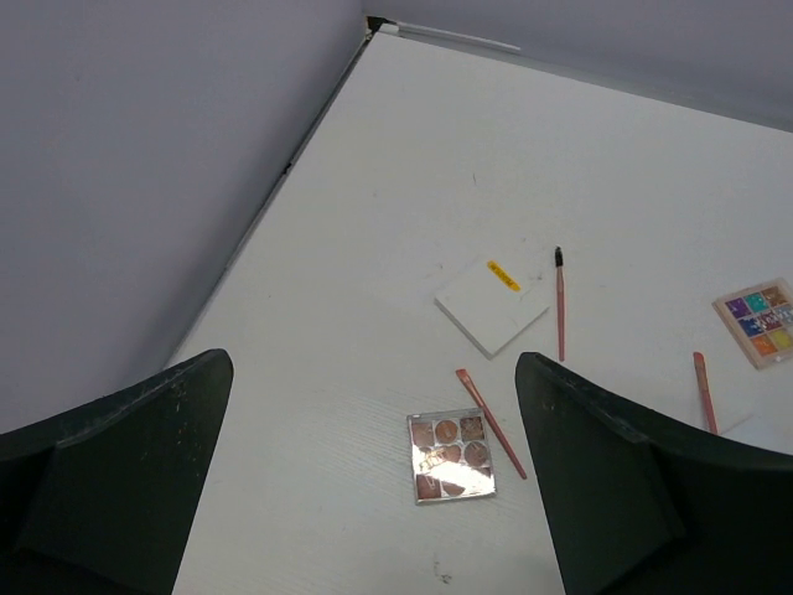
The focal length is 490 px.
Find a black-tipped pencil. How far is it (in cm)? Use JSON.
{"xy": [559, 305], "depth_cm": 45.2}
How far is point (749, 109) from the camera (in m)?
0.556
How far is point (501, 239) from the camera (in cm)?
48.8
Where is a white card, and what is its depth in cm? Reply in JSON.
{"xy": [491, 305], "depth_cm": 44.5}
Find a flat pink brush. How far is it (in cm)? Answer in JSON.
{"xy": [491, 423], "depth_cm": 40.7}
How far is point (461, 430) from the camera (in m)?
0.400
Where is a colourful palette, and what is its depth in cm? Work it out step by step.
Pixel: (758, 321)
Edge pixels: (748, 288), (776, 362)
Size in the image = √((776 - 748)² + (362 - 288)²) = 79 px
True size ≈ 7.2 cm
Distance from the camera = focal length × true size / size in the image = 490 × 7.2 / 79 = 44.7 cm
